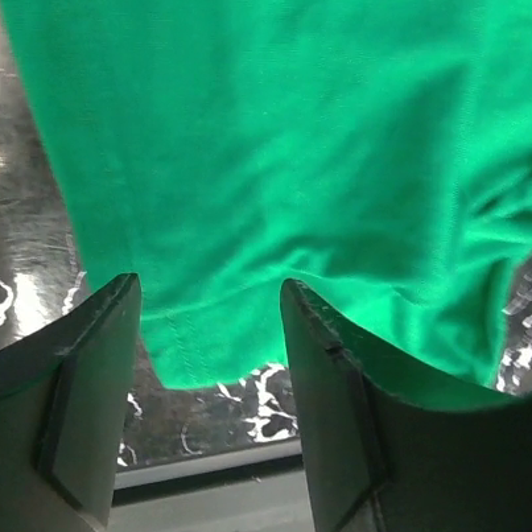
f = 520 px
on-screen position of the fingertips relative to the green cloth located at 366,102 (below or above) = below
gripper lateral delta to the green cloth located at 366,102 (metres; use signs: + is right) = 0.046
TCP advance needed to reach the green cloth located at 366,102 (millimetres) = 45
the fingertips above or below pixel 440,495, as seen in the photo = above
